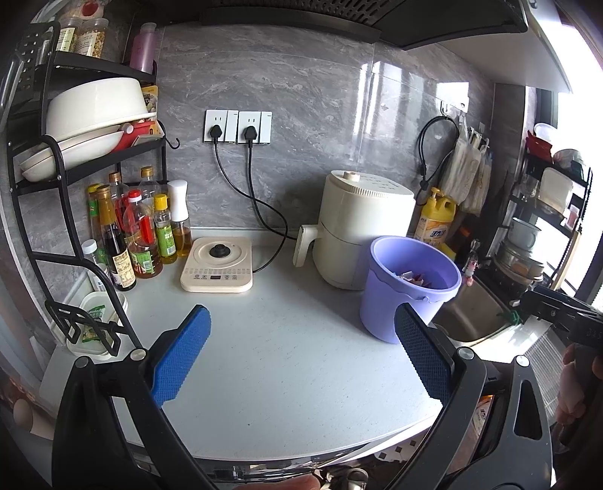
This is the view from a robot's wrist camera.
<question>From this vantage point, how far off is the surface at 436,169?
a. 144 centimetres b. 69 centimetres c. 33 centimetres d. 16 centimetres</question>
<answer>b</answer>
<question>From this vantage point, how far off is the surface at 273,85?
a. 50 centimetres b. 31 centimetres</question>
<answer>a</answer>
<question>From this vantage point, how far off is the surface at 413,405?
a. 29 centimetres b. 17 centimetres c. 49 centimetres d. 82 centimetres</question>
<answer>a</answer>
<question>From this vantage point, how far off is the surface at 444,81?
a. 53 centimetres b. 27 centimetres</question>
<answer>a</answer>
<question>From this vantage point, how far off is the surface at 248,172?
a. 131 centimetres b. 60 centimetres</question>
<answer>b</answer>
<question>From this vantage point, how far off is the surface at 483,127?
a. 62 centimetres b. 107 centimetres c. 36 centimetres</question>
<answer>a</answer>
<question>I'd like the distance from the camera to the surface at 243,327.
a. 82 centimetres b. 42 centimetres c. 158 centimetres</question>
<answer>b</answer>
